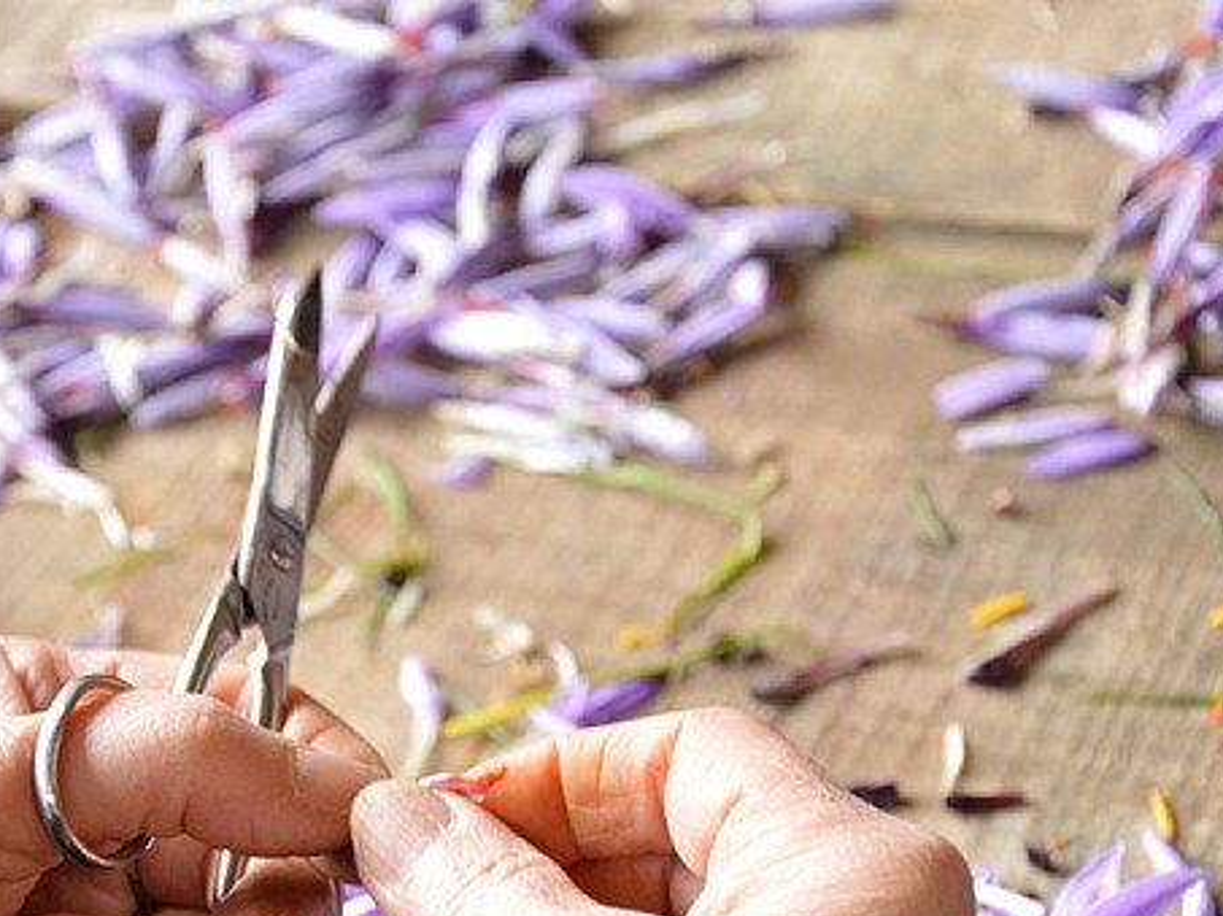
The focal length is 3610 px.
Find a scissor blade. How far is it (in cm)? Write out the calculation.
Pixel: (338, 406)
Opposite edges: (306, 517), (365, 320)
Span in the image = sqrt((365 - 306)^2 + (517 - 320)^2) = 206 px
Physical span ≈ 3.6 cm
Depth = focal length * physical span / span in the image = 3610 * 3.6 / 206 = 63.1 cm
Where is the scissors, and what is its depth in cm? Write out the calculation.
Pixel: (276, 517)
Opposite edges: (211, 895), (319, 279)
Span in the image = sqrt((319 - 211)^2 + (895 - 279)^2) = 625 px
Physical span ≈ 10.5 cm
Depth = focal length * physical span / span in the image = 3610 * 10.5 / 625 = 60.6 cm
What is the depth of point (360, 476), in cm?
81.4
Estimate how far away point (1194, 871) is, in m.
0.654
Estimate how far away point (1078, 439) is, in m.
0.782
